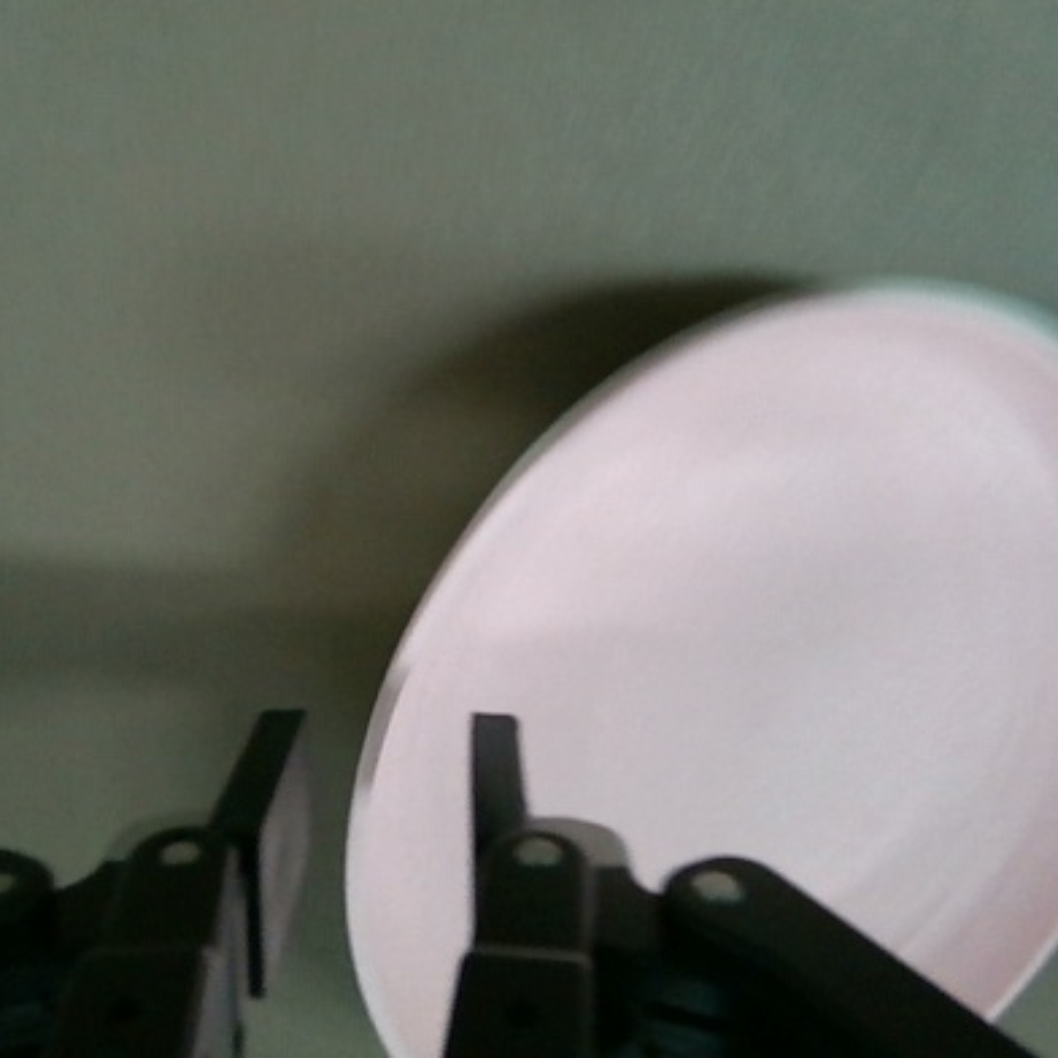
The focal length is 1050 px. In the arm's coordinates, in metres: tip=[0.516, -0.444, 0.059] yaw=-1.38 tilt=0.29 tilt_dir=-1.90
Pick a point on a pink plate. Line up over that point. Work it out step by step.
Pink plate: pixel (835, 605)
Spot straight below the gripper: (372, 779)
Error right in the image: about 0.096 m
Error up in the image: about 0.014 m
Image right, in the arm's axes = (cos(yaw), sin(yaw)) = (cos(-1.38), sin(-1.38)) = (0.190, -0.982)
Image up, in the arm's axes = (-sin(yaw), cos(yaw)) = (0.982, 0.190)
Move = error right * image right + error up * image up = 0.096 * (0.190, -0.982) + 0.014 * (0.982, 0.190) = (0.032, -0.092) m
New position = tip + move = (0.516, -0.444) + (0.032, -0.092) = (0.548, -0.536) m
Distance to move = sqrt(0.032^2 + (-0.092)^2) = 0.097 m
Lined up before moving (within 0.02 m)? 0.097 >= 0.02, so no
